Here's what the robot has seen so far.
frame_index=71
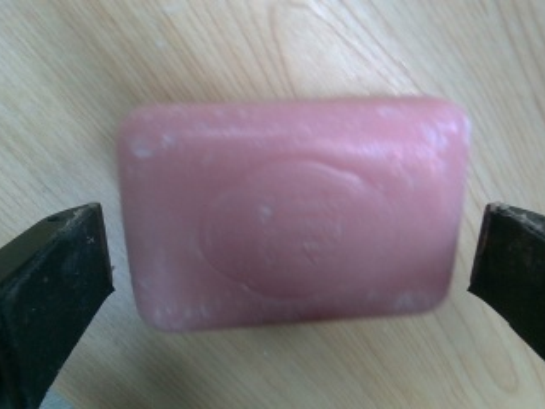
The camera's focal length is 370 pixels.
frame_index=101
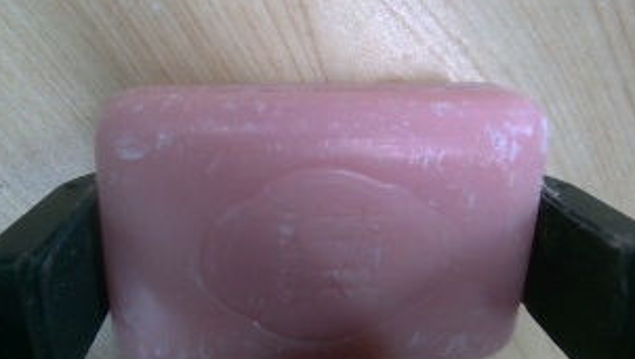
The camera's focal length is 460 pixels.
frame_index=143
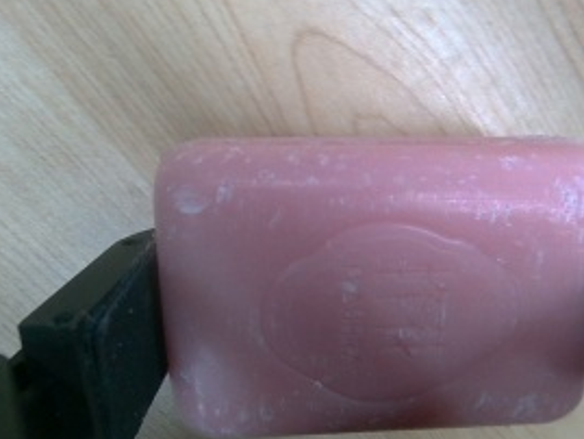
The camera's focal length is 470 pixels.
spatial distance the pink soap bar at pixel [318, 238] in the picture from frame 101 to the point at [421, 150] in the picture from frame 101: 2.0 centimetres
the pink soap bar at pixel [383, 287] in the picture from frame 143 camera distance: 6.8 centimetres
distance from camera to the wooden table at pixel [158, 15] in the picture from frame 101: 9.0 centimetres
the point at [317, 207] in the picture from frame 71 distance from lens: 7.5 centimetres
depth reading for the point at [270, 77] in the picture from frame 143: 10.6 centimetres
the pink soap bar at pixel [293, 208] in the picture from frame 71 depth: 7.5 centimetres
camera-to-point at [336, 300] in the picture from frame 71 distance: 8.3 centimetres
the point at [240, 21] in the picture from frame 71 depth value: 9.4 centimetres
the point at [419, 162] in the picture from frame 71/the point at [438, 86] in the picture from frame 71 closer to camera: the point at [419, 162] in the picture from frame 71
